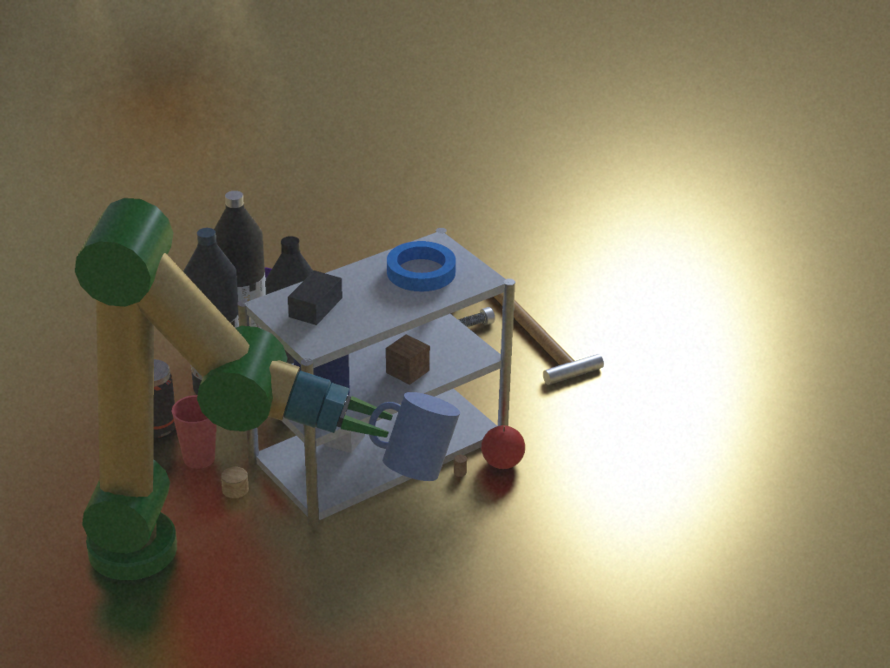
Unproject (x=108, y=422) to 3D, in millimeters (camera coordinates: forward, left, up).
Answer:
(2311, 474, -124)

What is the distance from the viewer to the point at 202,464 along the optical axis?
265.7 cm

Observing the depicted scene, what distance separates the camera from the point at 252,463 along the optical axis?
2671 millimetres

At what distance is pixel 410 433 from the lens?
225.4 cm

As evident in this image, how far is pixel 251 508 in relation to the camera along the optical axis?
2.585 meters

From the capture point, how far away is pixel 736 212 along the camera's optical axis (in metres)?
3.340

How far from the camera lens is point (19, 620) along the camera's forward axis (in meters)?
2.380

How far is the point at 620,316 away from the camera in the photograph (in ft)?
9.950

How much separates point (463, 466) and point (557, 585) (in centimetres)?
28.5

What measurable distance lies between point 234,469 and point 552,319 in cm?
71.3

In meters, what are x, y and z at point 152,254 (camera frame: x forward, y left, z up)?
(2.144, 0.382, 0.104)

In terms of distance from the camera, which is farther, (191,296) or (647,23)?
(647,23)

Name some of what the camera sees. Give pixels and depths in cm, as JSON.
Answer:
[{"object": "block", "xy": [408, 359], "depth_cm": 255.5}]

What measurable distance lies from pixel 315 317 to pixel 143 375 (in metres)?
0.295

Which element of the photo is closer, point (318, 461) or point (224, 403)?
point (224, 403)

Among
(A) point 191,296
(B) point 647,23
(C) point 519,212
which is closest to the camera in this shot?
(A) point 191,296

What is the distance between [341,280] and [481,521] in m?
0.438

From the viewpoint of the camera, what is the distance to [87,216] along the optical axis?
3.290 m
